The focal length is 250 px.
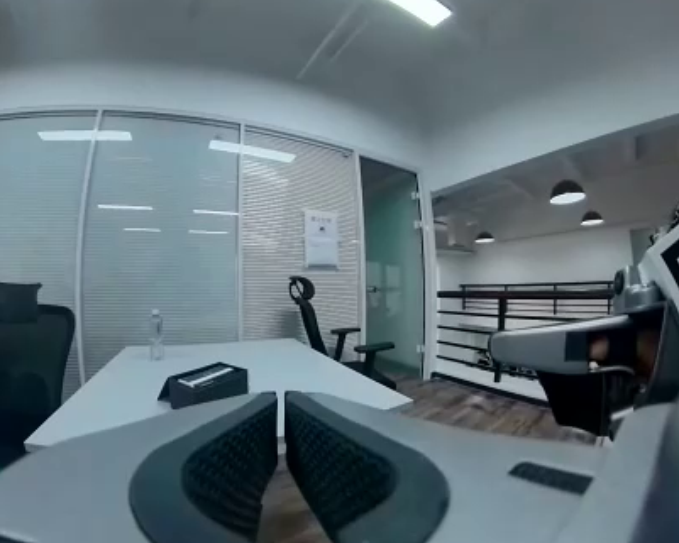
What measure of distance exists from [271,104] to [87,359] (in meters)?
2.46

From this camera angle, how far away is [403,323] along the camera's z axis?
284.7cm

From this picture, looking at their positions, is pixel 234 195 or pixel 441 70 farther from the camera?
pixel 441 70

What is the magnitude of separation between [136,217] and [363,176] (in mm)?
2175

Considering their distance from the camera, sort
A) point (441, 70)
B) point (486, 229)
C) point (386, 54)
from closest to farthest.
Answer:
point (386, 54) → point (441, 70) → point (486, 229)

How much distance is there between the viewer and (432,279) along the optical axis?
9.359 feet

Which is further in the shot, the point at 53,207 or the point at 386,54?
the point at 386,54

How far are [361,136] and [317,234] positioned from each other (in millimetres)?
1223

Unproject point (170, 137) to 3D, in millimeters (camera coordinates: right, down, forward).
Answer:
(-1178, -996, 1453)

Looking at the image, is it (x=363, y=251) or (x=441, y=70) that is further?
(x=441, y=70)

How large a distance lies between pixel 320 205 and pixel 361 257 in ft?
1.92

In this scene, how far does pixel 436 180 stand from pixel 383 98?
1.13 meters

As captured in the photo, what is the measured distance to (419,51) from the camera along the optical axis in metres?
2.51

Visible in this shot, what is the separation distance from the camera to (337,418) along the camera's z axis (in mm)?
86

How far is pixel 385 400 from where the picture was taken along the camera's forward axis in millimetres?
724

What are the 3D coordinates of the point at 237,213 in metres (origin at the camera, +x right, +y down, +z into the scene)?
(-0.723, -0.425, 1.716)

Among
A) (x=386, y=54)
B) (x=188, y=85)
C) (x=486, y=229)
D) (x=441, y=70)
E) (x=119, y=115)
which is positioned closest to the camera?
(x=119, y=115)

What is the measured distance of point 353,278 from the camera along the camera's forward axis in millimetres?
2253

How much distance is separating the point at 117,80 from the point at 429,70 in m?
3.41

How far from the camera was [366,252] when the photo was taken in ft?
9.55

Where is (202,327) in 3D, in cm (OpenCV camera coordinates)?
(-90.8, 38.5, 152.4)

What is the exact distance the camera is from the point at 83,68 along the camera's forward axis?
102.7 centimetres

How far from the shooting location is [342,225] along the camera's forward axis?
2.23 meters
